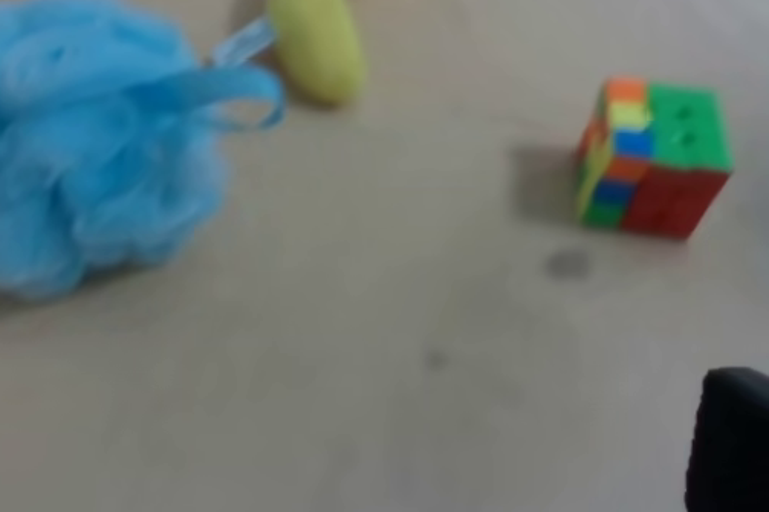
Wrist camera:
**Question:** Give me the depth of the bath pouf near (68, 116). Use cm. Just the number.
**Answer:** 38.3

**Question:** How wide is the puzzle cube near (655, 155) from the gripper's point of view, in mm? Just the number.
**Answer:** 78

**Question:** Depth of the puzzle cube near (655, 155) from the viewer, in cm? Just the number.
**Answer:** 43.8

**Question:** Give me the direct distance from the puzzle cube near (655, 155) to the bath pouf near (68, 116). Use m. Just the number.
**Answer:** 0.267

